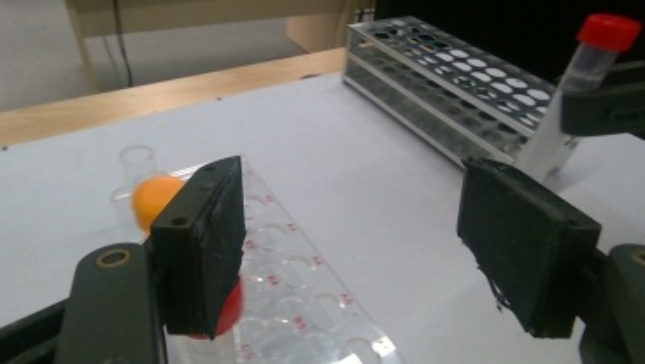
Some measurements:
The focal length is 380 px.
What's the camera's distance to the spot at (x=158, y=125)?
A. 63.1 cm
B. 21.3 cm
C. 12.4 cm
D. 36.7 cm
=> D
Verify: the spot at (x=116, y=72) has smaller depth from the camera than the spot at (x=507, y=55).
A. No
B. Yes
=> A
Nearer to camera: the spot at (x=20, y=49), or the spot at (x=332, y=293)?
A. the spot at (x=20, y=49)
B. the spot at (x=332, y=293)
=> B
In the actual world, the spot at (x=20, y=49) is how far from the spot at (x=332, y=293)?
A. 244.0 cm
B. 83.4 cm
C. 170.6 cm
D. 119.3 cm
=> A
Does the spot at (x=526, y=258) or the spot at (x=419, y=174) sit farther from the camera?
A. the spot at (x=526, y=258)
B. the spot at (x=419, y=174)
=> B
